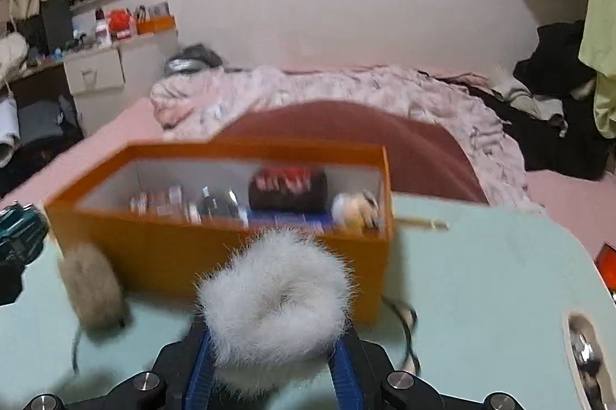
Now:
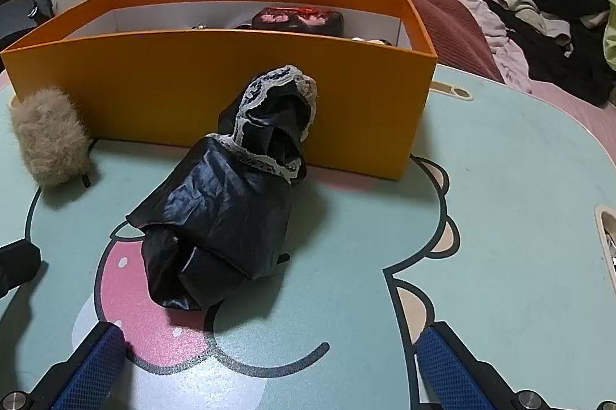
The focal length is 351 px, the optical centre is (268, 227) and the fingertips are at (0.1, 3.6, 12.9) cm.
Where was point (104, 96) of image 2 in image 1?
[132, 258]
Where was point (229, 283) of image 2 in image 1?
out of view
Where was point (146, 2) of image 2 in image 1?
[162, 157]
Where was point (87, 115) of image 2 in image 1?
[119, 269]
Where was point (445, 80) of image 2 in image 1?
[425, 215]
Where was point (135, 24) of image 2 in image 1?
[154, 179]
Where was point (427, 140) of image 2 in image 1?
[402, 282]
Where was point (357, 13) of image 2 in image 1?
[340, 169]
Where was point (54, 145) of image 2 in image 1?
[95, 294]
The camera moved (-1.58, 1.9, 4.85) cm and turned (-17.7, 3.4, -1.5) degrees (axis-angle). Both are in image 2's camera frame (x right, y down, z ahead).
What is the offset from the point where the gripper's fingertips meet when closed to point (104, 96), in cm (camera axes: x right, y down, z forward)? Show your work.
In image 1: (132, 258)
Lens distortion: too large to triangulate
Estimated depth: about 15.7 cm
Right of the camera: about -8.4 cm
Down from the camera: about -6.7 cm
From the fingertips = (right, down, depth) - fingertips = (-8.4, -6.7, 15.7) - (0.1, 3.6, 12.9) = (-8.5, -10.3, 2.8) cm
Between the fingers? no
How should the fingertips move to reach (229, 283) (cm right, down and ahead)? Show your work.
In image 1: out of view, so can't triangulate
Estimated depth: about 11.0 cm
Right of the camera = (x - centre x) * depth / focal length = (229 - 268) * 11.0 / 351 = -1.2 cm
Down from the camera = (y - centre y) * depth / focal length = (283 - 227) * 11.0 / 351 = 1.8 cm
From the fingertips = (right, down, depth) - fingertips = (-1.2, 1.8, 11.0) - (0.1, 3.6, 12.9) = (-1.3, -1.8, -1.9) cm
Between the fingers? no
